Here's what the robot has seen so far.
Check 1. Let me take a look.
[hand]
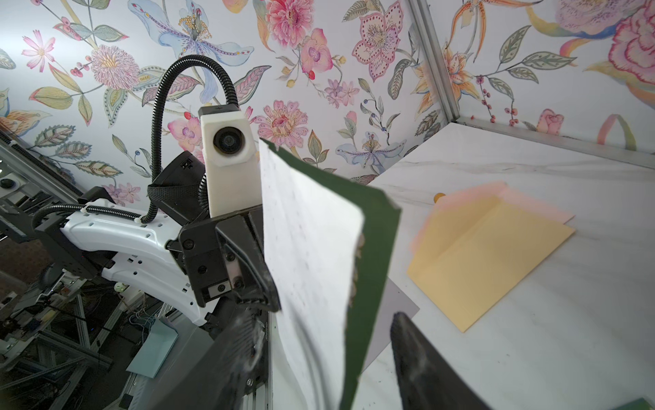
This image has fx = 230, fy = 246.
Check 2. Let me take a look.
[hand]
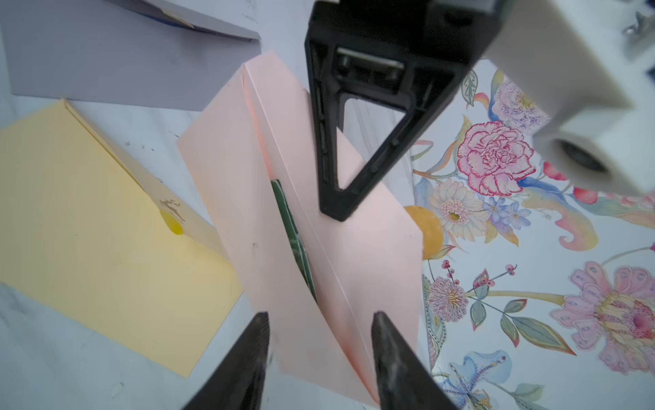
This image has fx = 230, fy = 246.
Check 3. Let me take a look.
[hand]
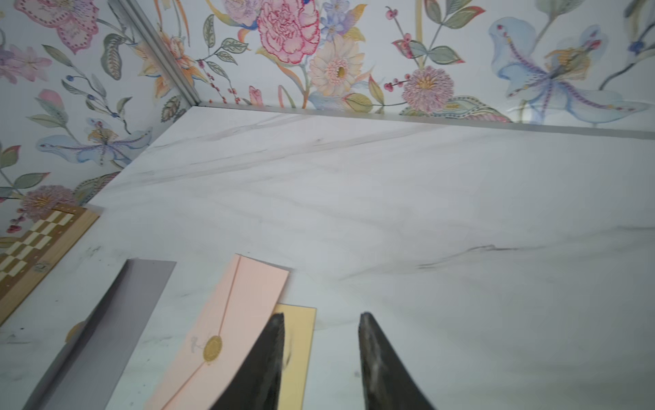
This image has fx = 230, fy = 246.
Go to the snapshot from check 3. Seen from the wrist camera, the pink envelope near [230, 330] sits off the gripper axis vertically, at nineteen centimetres down.
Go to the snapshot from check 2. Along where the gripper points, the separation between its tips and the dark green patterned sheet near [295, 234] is five centimetres.
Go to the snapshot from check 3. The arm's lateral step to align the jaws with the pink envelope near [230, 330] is twelve centimetres left.
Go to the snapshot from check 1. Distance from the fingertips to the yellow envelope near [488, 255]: forty-one centimetres.
